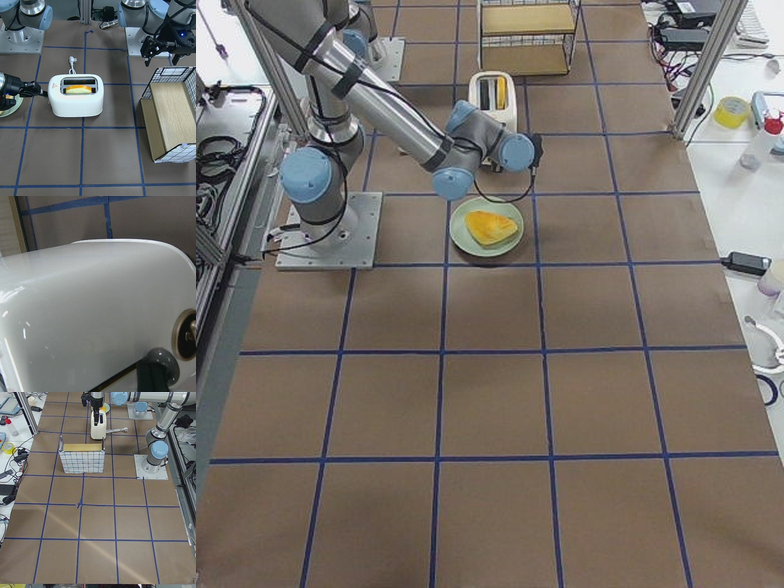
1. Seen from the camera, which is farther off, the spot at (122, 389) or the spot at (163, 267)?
The spot at (163, 267).
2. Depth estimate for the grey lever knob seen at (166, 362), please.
16.0 centimetres.
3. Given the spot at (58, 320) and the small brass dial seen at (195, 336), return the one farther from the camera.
The small brass dial seen at (195, 336).
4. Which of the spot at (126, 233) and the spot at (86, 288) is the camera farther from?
The spot at (126, 233).
